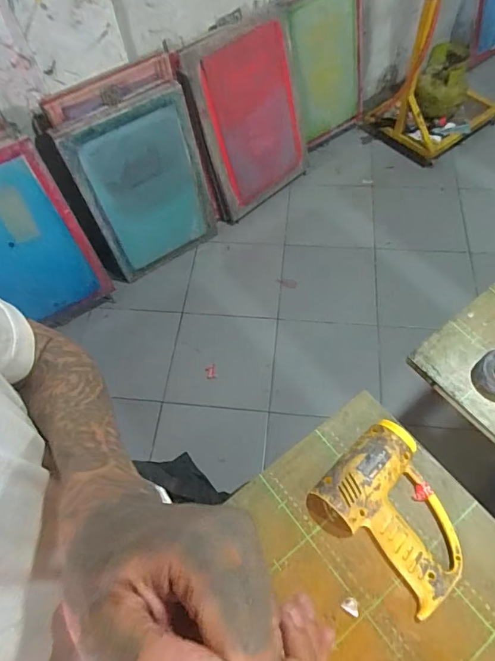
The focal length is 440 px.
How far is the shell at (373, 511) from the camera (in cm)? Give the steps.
Edge pixels: (338, 459), (460, 579)
Real size ≈ 21.6 cm
Size in pixels = √((460 - 338)² + (579 - 459)²) = 171 px
Distance from the camera = focal length × real size / size in pixels = 440 × 21.6 / 171 = 55.6 cm
